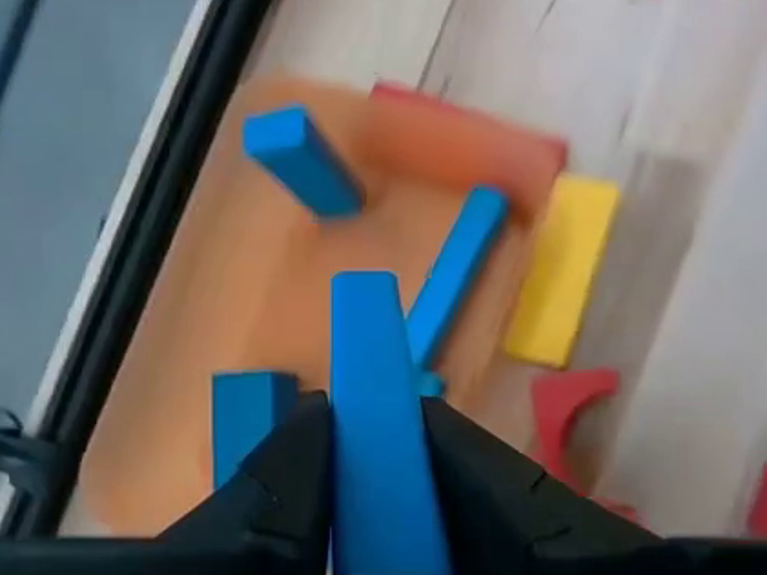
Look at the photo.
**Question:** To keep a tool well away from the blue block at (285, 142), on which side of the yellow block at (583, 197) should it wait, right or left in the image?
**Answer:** right

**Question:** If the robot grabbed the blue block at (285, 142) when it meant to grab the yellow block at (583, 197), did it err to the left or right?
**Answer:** left

